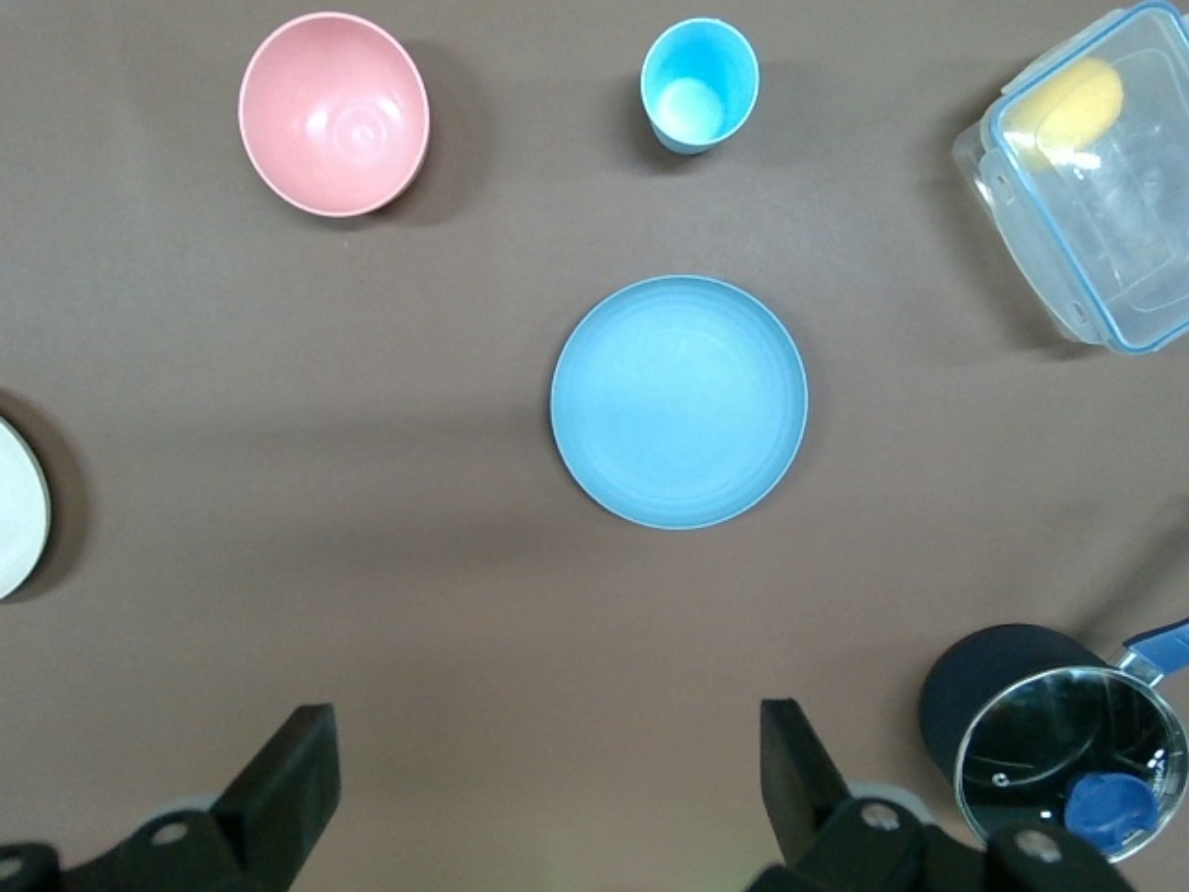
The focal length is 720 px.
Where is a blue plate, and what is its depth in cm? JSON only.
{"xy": [679, 409], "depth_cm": 58.3}
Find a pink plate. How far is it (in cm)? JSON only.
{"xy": [331, 93], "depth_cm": 53.8}
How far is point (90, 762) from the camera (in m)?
0.663
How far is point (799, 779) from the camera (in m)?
0.119
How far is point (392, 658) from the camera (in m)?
0.633
